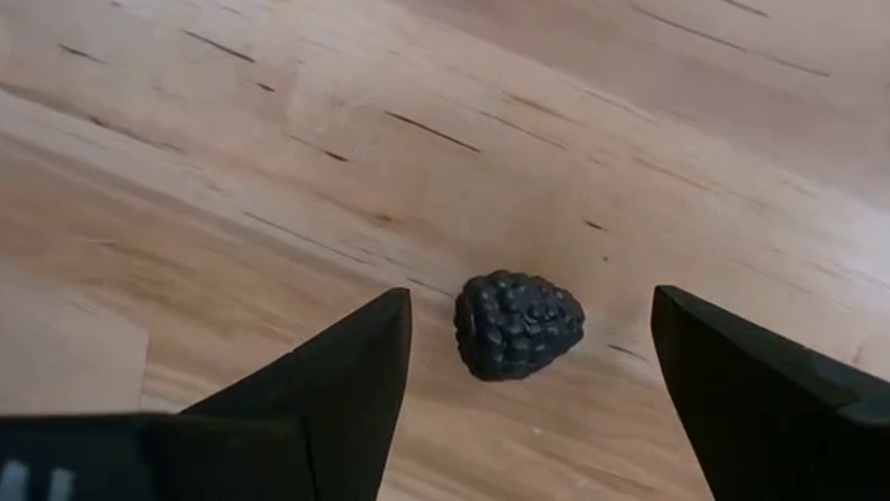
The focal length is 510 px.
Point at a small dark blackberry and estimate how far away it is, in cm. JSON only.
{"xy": [519, 316], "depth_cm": 10.1}
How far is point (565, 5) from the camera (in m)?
0.094
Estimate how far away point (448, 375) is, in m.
0.127
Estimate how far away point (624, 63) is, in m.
0.098
